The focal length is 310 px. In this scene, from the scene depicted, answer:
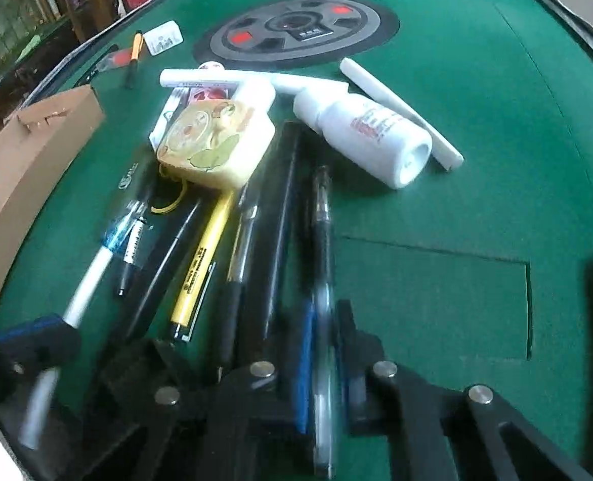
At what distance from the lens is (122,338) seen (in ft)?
0.400

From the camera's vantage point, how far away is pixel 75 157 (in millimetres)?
216

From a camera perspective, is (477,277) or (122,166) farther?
(122,166)

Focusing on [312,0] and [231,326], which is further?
[312,0]

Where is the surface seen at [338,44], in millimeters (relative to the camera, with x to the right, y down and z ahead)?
(34, -172, 232)

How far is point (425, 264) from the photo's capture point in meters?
0.127

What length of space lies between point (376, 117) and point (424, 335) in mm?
97

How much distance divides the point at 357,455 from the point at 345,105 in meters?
0.153

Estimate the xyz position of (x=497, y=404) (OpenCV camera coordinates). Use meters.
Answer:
(0.050, 0.043, 0.059)

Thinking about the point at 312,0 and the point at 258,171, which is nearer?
the point at 258,171

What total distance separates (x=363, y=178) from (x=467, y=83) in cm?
12.9

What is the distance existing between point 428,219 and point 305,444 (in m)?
0.112

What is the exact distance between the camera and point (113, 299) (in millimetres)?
145

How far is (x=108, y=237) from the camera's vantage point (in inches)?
6.01

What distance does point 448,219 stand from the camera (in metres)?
0.135

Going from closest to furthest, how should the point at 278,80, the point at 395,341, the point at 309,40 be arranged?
the point at 395,341 < the point at 278,80 < the point at 309,40

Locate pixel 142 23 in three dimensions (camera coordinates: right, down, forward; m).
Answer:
(-0.292, -0.387, 0.414)

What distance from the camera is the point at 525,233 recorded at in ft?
0.403

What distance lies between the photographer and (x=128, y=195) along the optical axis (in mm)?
166

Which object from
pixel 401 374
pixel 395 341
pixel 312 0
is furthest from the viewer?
pixel 312 0

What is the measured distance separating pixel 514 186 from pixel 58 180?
32.8 cm

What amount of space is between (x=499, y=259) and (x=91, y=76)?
48.5 cm

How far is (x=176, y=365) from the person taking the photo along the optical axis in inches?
4.23
